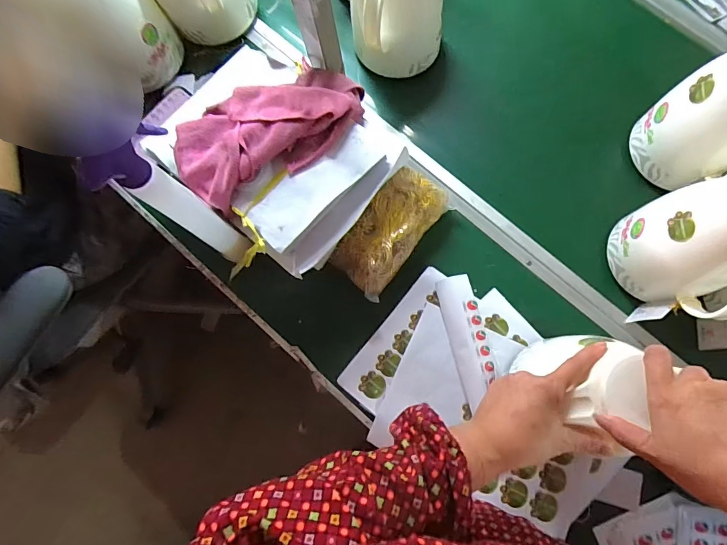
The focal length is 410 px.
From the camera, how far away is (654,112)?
56.2 centimetres

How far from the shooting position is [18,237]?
22.58 inches

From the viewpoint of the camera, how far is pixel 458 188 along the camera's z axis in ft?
2.046

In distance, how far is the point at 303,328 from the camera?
595 millimetres

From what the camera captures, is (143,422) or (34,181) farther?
(143,422)

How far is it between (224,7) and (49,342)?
54.4 centimetres

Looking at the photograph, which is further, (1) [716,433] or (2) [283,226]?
(2) [283,226]

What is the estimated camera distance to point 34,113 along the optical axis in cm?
64.9

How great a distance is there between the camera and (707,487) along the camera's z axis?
0.268 metres

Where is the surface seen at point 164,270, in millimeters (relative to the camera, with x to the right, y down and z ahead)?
(-478, -5, 1067)

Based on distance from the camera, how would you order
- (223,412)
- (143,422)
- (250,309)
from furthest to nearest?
(223,412), (143,422), (250,309)

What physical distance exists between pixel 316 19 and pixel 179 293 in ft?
2.669

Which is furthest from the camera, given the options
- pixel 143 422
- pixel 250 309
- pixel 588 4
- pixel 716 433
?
pixel 143 422

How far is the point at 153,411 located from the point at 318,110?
0.845 metres

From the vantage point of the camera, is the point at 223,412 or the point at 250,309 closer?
the point at 250,309

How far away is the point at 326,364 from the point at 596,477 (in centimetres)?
40.3

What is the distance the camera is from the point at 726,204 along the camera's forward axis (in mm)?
398

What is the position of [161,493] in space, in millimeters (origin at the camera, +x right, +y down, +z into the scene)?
(-505, 560, 1109)

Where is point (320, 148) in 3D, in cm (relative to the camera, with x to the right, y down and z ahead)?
(-5.0, -15.4, 51.6)

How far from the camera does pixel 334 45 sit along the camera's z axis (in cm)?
53.4

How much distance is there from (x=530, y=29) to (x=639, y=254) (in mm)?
525

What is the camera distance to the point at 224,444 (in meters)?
1.218

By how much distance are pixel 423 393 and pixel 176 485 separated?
35.07 inches
